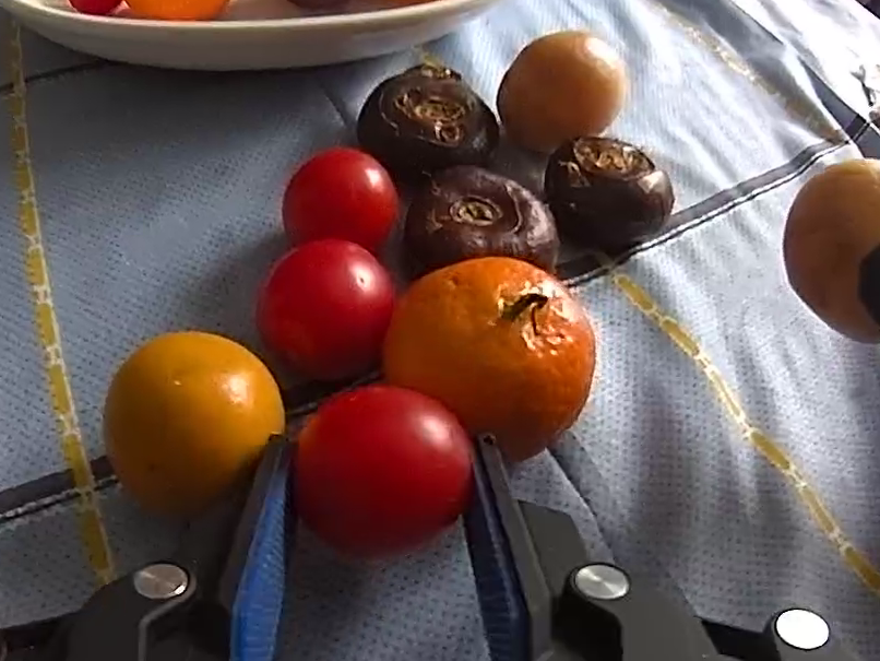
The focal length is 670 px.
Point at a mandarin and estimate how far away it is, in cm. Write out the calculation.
Location: (489, 353)
Endpoints: (406, 290), (588, 400)
Apparent size = √((588 − 406)² + (400 − 290)²) = 213 px
Real size ≈ 4.4 cm
Depth = focal length × real size ÷ apparent size = 670 × 4.4 ÷ 213 = 13.8 cm
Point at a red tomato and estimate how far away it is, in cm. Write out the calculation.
Location: (383, 473)
Endpoints: (295, 470), (472, 470)
Apparent size = 472 − 295 = 177 px
Real size ≈ 2.9 cm
Depth = focal length × real size ÷ apparent size = 670 × 2.9 ÷ 177 = 11.0 cm
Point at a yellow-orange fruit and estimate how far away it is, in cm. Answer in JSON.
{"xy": [194, 421], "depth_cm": 11.6}
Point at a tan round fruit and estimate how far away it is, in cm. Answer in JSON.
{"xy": [560, 91], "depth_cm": 19.6}
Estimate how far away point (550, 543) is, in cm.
8.9
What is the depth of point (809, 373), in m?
0.17
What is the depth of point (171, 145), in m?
0.21
